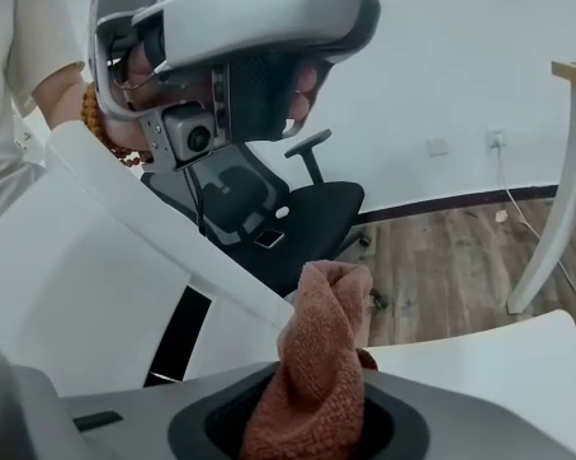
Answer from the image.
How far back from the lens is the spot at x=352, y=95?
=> About 0.702 meters.
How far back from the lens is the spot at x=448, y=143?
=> About 0.657 meters.
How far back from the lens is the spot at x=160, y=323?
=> About 0.087 meters.
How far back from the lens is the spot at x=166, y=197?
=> About 0.810 meters.
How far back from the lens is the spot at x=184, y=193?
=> About 0.833 meters.
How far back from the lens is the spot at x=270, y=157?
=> About 1.015 meters.
